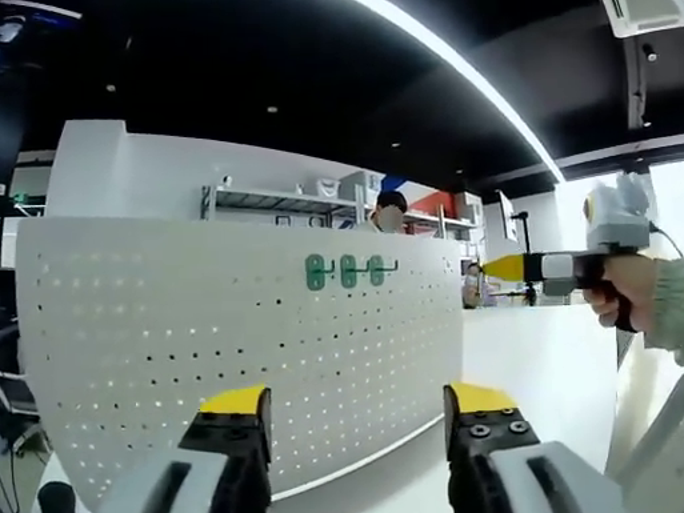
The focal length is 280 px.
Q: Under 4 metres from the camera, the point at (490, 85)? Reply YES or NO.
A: YES.
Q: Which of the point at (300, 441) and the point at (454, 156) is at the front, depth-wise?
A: The point at (300, 441) is closer to the camera.
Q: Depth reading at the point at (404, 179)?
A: It's roughly 4.39 metres from the lens.
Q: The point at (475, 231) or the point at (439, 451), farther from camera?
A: The farther one is the point at (475, 231).
